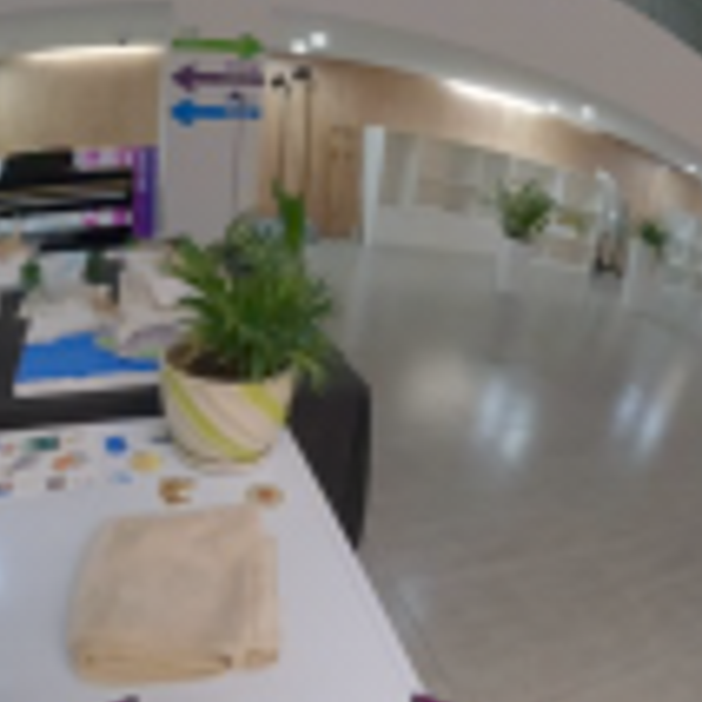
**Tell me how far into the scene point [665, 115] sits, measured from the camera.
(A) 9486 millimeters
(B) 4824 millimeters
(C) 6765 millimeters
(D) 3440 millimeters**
(B) 4824 millimeters

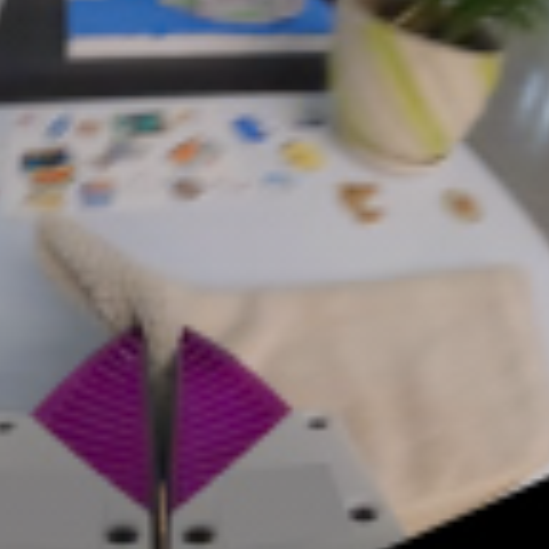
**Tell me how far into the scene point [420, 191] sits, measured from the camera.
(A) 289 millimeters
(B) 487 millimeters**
(B) 487 millimeters

